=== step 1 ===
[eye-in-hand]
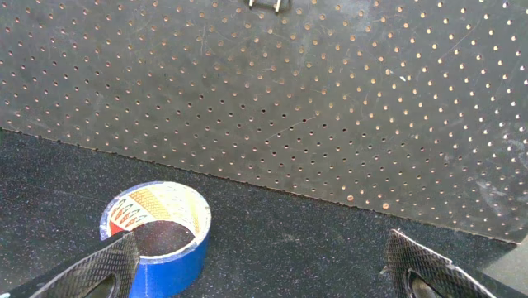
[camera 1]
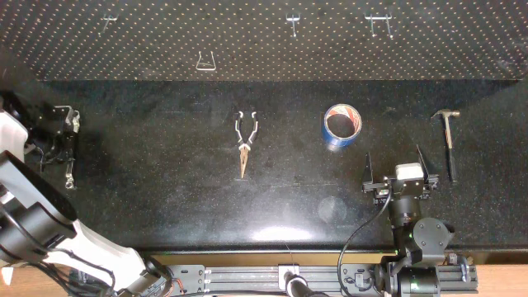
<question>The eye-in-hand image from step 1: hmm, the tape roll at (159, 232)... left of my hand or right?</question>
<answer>left</answer>
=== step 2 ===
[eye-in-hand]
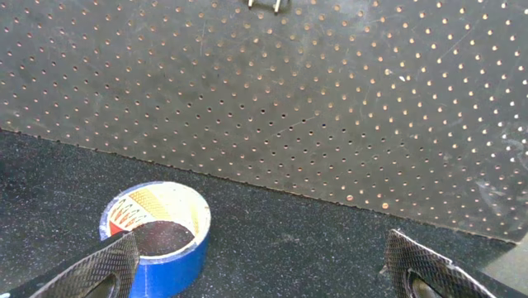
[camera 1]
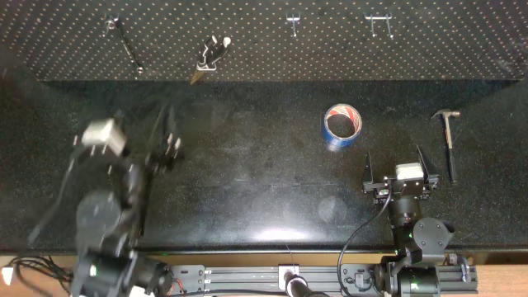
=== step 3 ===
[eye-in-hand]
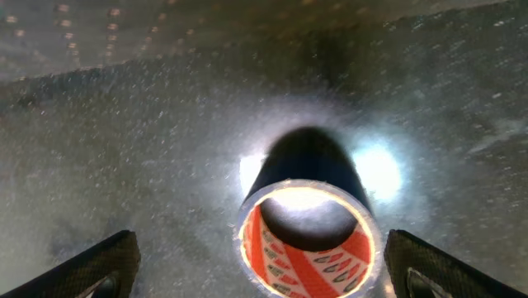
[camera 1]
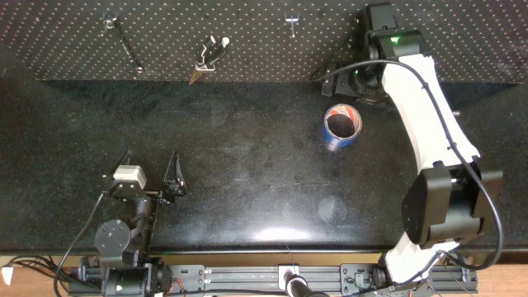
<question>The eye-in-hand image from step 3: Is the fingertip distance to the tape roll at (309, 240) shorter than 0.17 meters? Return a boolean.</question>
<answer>true</answer>
